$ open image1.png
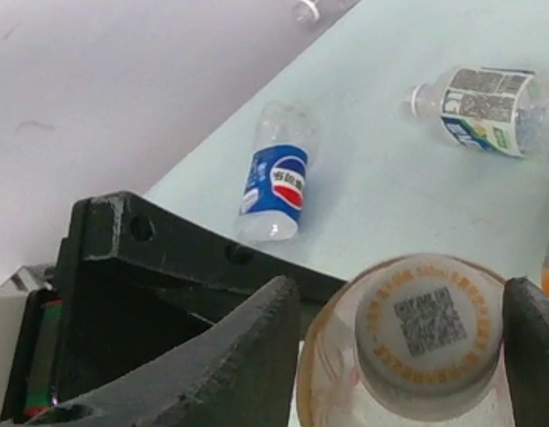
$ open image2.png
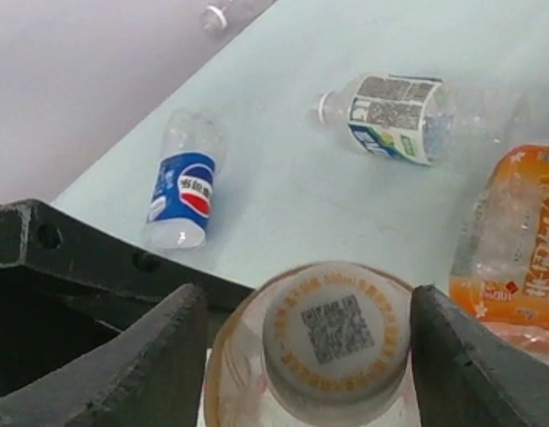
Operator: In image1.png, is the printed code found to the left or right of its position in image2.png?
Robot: right
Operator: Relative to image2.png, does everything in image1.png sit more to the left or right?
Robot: right
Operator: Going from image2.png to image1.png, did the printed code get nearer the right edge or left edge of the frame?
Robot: right edge
